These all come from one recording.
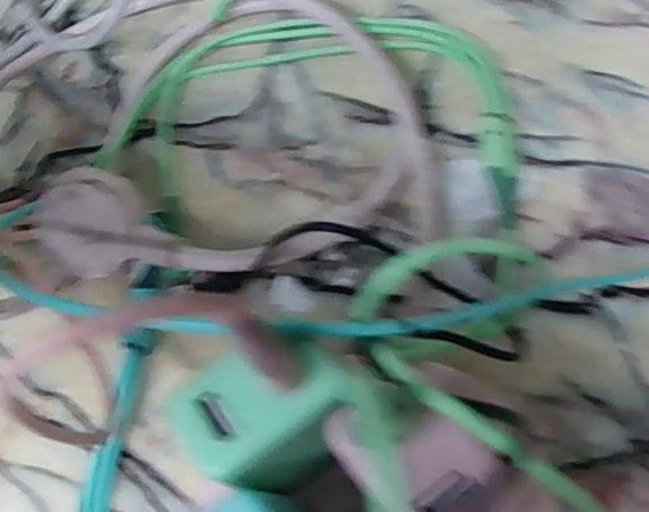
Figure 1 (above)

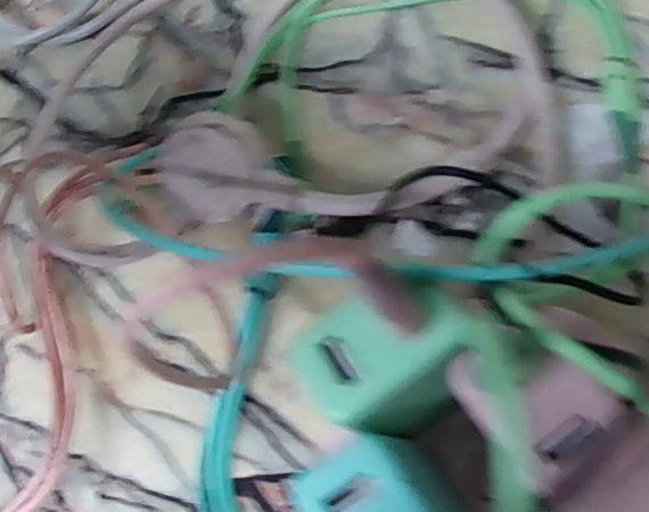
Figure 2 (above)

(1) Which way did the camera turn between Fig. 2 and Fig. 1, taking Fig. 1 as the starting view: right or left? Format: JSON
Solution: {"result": "left"}
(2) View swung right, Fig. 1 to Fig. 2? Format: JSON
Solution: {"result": "no"}
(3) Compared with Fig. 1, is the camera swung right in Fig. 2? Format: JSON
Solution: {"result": "no"}
